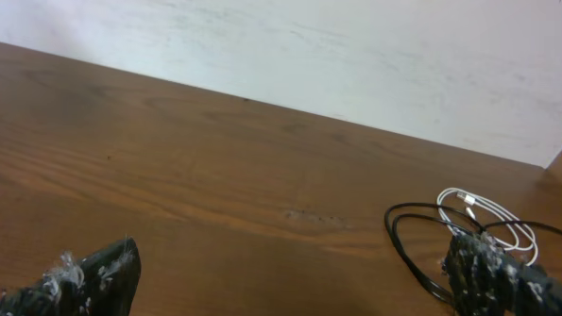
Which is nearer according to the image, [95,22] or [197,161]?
[197,161]

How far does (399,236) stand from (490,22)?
41.9 centimetres

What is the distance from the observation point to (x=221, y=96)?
60.0 centimetres

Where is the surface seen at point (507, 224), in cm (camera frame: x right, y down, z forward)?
(33.0, 9.8, 43.5)

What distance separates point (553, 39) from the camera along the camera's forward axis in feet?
1.708

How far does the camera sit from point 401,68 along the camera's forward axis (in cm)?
56.7

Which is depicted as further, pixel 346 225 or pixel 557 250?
pixel 557 250

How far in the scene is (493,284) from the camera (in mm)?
73

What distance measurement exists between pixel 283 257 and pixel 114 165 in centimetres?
23.1

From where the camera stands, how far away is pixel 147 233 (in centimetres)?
29.8

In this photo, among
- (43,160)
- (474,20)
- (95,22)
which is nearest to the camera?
(43,160)

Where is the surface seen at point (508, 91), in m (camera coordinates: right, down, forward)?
(0.435, -0.128, 0.572)

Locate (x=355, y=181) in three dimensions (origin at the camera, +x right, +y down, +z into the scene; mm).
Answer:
(110, 35, 449)

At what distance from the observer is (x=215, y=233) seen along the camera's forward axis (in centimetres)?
31.5

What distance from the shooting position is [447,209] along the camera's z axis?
43.6 centimetres

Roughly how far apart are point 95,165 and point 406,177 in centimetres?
43.8

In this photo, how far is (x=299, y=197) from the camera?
1.283 feet

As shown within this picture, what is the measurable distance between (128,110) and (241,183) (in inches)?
9.31

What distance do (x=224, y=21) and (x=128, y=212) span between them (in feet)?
1.260

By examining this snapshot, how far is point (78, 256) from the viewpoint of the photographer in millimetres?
264

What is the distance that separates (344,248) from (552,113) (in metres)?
0.561

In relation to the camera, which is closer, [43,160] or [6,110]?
[43,160]

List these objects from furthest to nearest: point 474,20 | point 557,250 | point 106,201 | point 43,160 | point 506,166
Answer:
point 506,166 > point 474,20 > point 557,250 > point 43,160 > point 106,201
